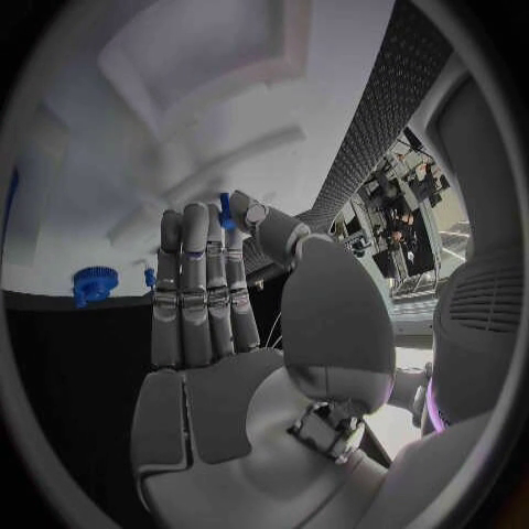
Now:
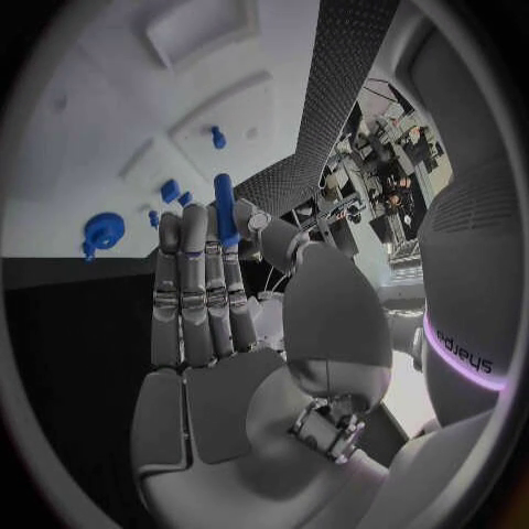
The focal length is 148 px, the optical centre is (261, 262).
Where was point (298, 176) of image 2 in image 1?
[310, 226]
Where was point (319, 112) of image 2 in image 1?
[344, 170]
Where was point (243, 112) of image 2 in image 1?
[262, 176]
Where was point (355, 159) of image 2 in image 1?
[361, 193]
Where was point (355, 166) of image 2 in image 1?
[360, 201]
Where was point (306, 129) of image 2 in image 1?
[327, 186]
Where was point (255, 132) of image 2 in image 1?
[272, 196]
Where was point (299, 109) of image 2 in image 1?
[325, 170]
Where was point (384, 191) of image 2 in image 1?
[388, 227]
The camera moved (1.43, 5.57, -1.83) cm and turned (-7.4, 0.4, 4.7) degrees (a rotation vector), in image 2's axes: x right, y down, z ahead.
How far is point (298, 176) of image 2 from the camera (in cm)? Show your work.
Match in image 1: (310, 226)
Lens distortion: too large to triangulate
Depth ≈ 36.9 cm
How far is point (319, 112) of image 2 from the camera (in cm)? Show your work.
Match in image 1: (344, 170)
Lens distortion: too large to triangulate
Depth ≈ 17.7 cm
